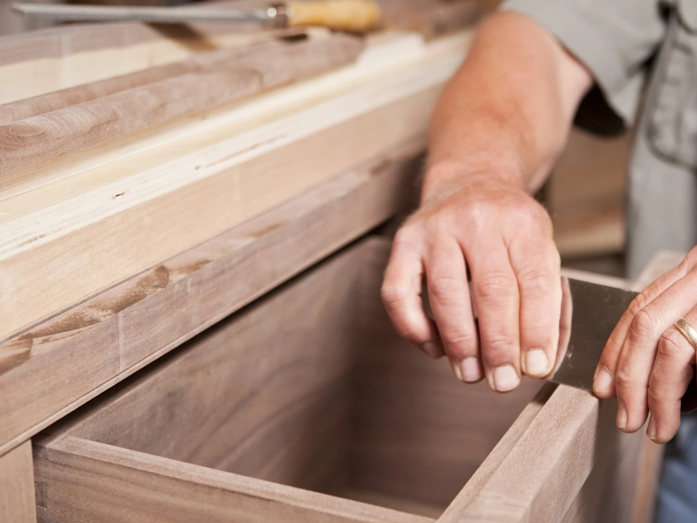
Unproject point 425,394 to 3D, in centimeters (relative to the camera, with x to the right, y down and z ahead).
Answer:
(8, 13, 93)

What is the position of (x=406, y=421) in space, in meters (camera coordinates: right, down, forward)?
(0.06, 0.17, 0.96)

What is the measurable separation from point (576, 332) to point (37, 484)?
37cm

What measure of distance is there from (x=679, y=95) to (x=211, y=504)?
2.81 feet

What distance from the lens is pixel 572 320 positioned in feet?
2.19

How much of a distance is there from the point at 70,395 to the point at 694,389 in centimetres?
39

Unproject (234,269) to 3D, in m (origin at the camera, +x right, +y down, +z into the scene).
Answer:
(-0.08, 0.01, 0.69)

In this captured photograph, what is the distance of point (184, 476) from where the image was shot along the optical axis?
0.50 m

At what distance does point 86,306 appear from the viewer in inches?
22.5

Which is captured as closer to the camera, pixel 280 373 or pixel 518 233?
pixel 518 233

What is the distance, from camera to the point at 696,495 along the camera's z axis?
107 cm

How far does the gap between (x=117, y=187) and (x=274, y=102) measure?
26 cm

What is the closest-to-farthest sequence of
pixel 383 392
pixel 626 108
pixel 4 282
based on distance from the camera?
pixel 4 282, pixel 383 392, pixel 626 108

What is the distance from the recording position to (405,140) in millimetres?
996

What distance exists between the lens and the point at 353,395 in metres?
0.99

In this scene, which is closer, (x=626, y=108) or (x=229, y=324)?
(x=229, y=324)

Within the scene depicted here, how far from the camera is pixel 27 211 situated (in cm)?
55

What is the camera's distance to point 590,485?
624 millimetres

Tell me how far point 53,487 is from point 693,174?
0.85m

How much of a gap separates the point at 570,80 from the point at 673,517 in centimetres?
54

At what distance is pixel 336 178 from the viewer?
0.86m

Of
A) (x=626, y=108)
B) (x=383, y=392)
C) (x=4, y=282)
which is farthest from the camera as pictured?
(x=626, y=108)

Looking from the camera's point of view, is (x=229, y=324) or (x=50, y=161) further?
(x=229, y=324)
